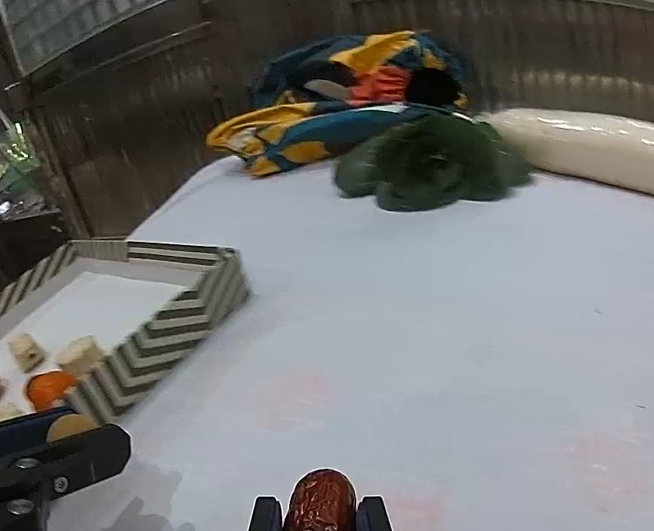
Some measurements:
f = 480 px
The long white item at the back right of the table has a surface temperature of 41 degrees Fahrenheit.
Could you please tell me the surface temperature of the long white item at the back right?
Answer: Its surface temperature is 41 degrees Fahrenheit.
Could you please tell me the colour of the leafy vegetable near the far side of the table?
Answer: It is dark green.
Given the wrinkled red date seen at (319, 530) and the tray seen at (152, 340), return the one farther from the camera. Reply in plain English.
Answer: In this photo, of the wrinkled red date seen at (319, 530) and the tray seen at (152, 340), the more distant one is the tray.
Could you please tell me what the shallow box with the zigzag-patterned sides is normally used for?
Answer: It is normally used for holding small items together.
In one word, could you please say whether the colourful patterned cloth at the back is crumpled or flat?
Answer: Crumpled
